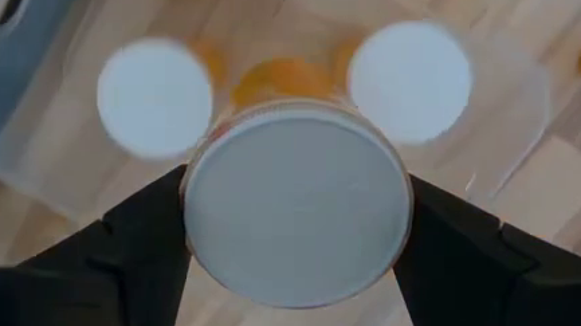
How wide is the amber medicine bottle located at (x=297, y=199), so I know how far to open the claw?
42 millimetres
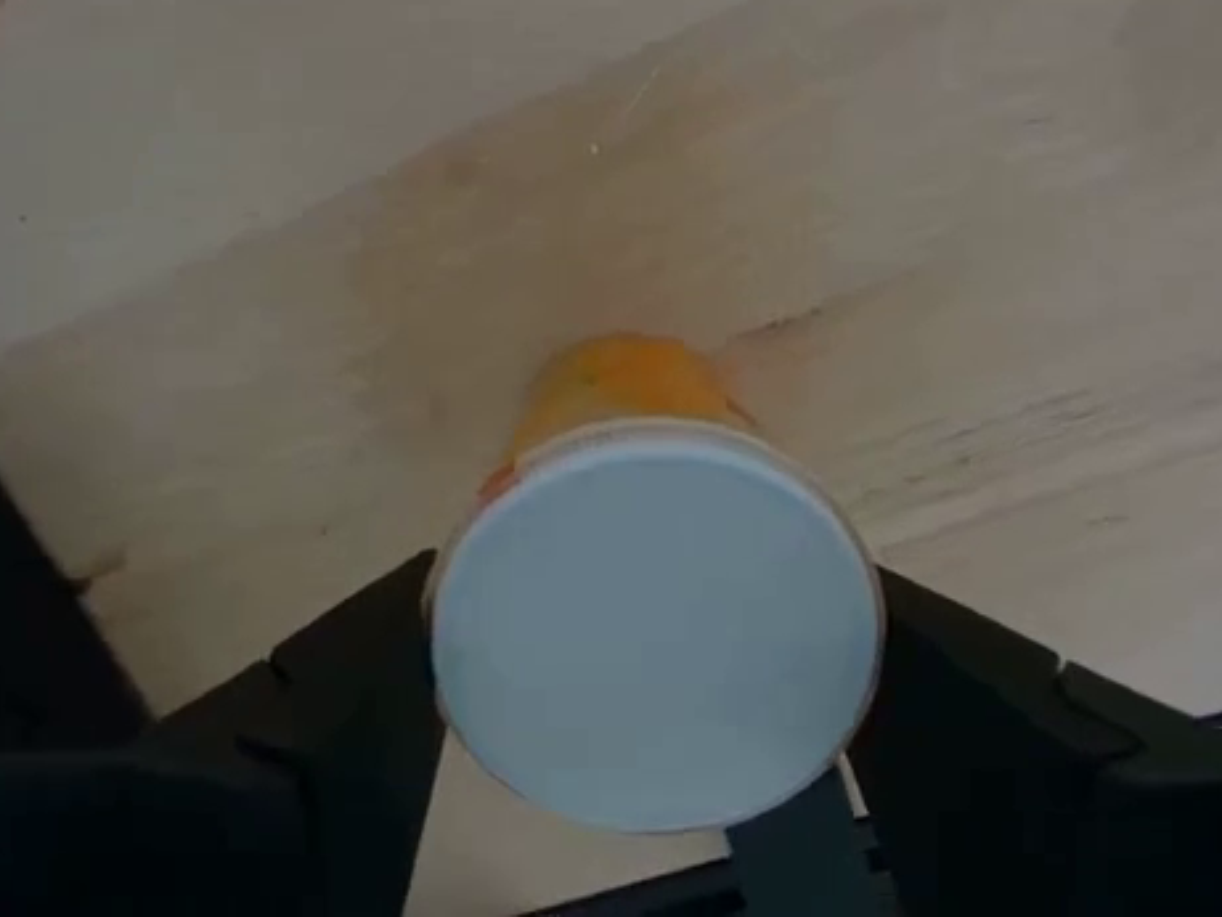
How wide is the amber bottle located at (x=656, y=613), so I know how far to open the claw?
40 millimetres
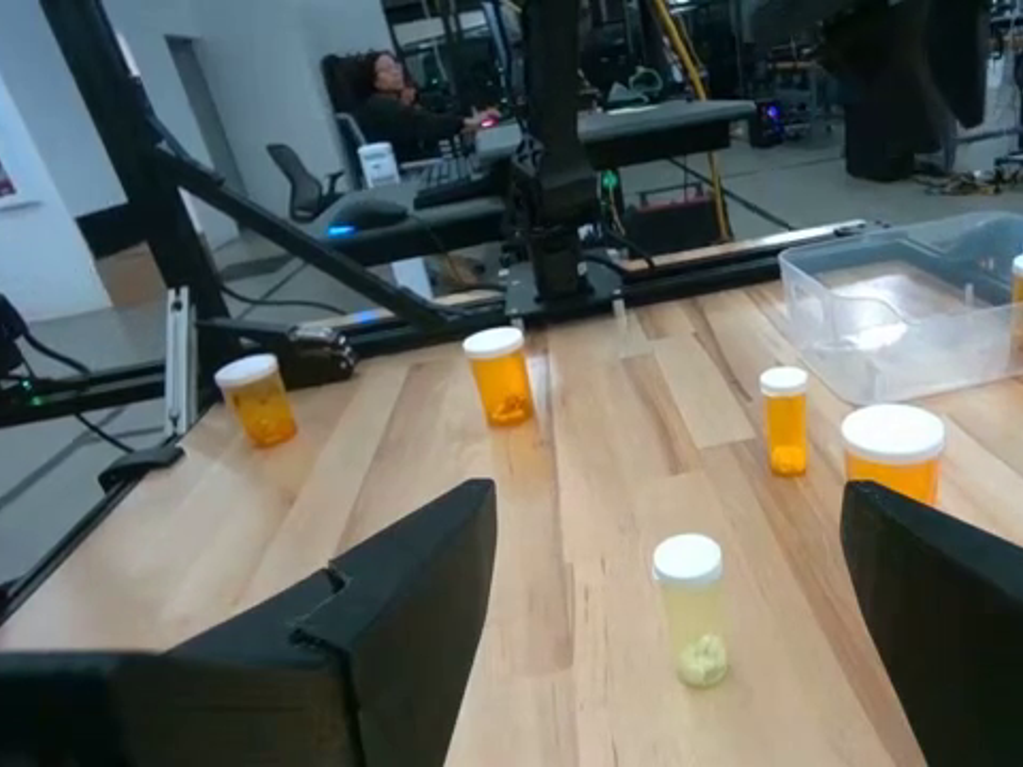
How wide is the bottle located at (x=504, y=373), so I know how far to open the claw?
41 millimetres
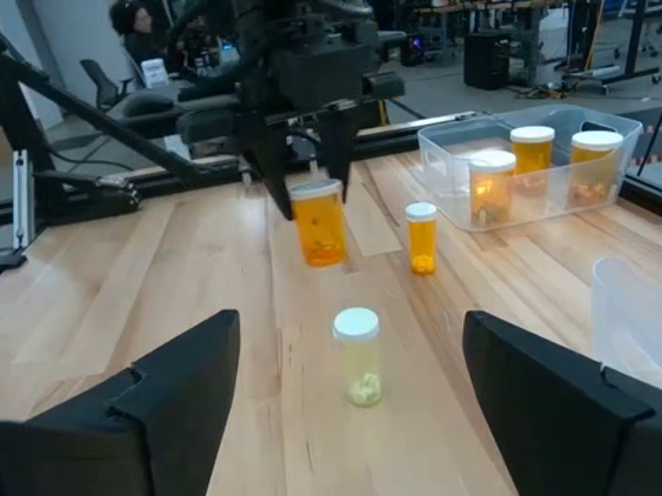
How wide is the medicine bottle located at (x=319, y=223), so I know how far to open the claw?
39 millimetres
